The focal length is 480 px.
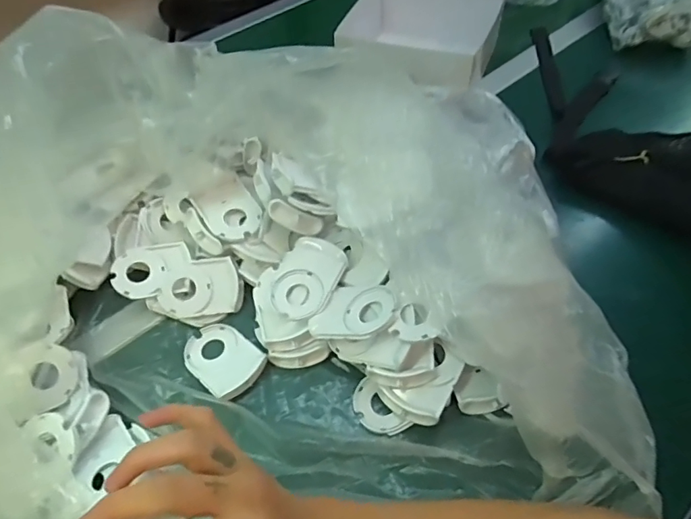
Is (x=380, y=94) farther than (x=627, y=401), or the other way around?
(x=380, y=94)

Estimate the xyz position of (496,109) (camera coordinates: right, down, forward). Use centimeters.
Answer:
(18.6, -18.4, 58.7)

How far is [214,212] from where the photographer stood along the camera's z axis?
1.654 ft

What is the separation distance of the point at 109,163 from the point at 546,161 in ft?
1.787

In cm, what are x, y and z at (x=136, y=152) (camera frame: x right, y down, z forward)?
(-23.6, -12.1, 53.9)

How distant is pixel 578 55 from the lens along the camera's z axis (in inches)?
31.57

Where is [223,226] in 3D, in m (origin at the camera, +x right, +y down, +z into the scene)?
(-0.127, -0.035, 0.497)

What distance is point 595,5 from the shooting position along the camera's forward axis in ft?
2.742

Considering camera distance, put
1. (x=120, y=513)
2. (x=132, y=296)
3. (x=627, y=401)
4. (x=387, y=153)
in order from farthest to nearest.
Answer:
(x=132, y=296) > (x=387, y=153) > (x=627, y=401) > (x=120, y=513)

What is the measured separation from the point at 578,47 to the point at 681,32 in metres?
0.145

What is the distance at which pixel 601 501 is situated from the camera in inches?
14.73

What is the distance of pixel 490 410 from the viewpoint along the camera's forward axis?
41.4 centimetres

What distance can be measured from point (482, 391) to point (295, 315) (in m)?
0.182

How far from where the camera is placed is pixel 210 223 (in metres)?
0.497

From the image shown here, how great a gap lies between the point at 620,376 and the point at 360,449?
0.681 ft

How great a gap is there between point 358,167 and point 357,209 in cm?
4.1

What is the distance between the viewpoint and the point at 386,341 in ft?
1.351

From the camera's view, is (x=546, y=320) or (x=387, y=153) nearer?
(x=546, y=320)

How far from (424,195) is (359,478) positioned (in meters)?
0.242

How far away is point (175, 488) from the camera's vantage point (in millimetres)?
241

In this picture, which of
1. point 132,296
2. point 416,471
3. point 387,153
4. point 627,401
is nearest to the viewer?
point 627,401

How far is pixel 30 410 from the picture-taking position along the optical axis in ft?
1.318
